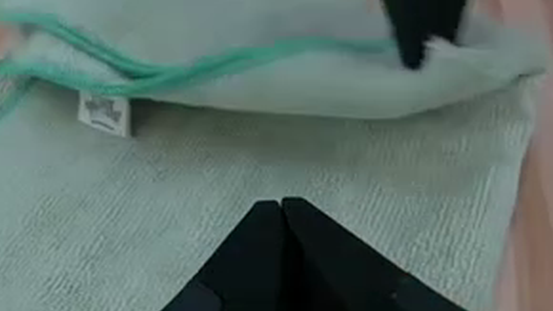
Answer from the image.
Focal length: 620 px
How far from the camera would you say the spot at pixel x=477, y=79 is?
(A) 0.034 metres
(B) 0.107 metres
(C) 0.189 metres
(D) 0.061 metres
C
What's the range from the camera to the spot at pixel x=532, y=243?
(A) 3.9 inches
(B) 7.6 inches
B
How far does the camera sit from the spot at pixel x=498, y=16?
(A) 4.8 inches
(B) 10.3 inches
B
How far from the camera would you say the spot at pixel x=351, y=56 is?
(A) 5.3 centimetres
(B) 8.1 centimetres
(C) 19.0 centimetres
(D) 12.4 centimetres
C
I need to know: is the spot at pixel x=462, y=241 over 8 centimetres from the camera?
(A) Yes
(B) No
A
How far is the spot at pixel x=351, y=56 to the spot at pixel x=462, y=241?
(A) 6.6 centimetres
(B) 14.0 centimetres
A
